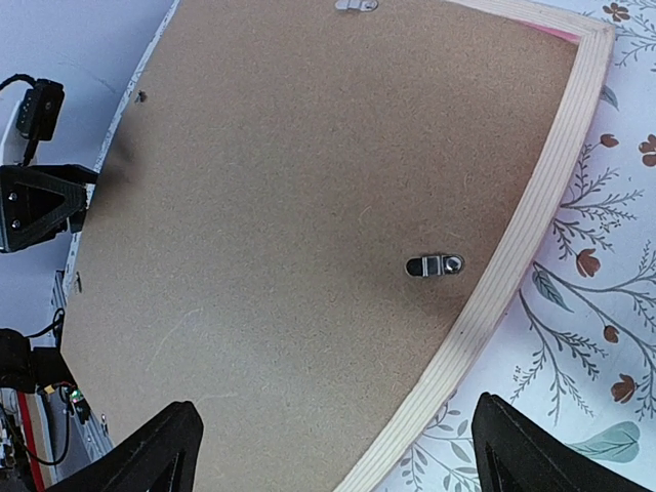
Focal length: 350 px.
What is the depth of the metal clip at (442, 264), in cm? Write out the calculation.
True size ~ 2.5 cm
Edges: (406, 268), (464, 262)
Size in the image = sqrt((464 - 406)**2 + (268 - 262)**2) = 58 px
Distance = focal length * true size / size in the image = 350 * 2.5 / 58 = 15.1 cm
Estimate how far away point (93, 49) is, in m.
0.424
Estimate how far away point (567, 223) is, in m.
0.123
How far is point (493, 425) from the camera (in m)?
0.081
